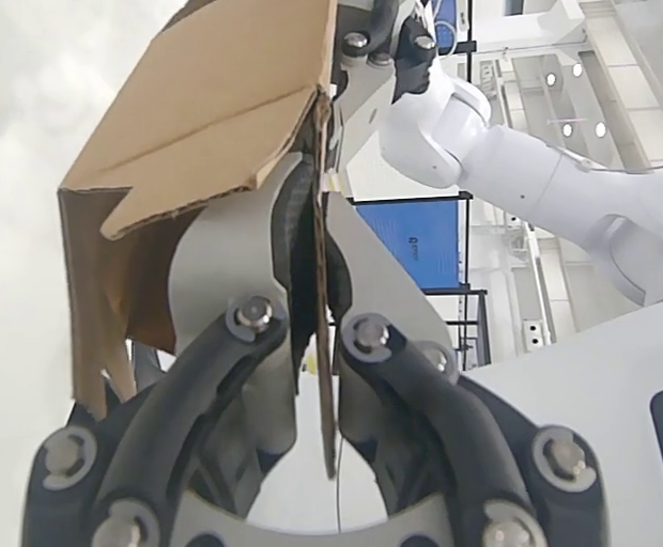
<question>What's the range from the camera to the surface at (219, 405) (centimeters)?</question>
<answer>~8.2 centimeters</answer>
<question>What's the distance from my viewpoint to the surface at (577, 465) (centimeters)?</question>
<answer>~7.4 centimeters</answer>
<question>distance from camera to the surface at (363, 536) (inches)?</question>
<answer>~2.6 inches</answer>
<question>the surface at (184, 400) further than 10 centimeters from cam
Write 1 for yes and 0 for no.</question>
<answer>0</answer>
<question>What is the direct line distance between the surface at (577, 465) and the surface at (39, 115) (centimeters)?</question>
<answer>~41.1 centimeters</answer>
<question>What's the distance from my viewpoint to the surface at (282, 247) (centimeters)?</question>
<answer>~10.3 centimeters</answer>
